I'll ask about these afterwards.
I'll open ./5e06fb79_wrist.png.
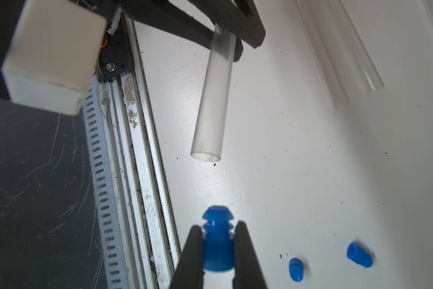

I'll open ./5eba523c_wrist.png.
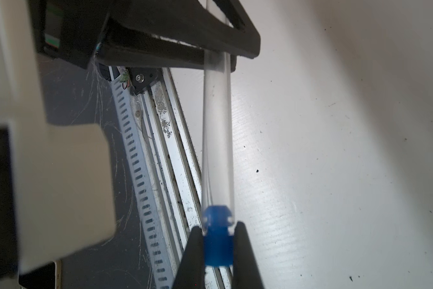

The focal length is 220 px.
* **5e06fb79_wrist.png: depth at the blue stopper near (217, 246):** 8.6 cm
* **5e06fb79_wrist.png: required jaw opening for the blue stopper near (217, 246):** 1.2 cm
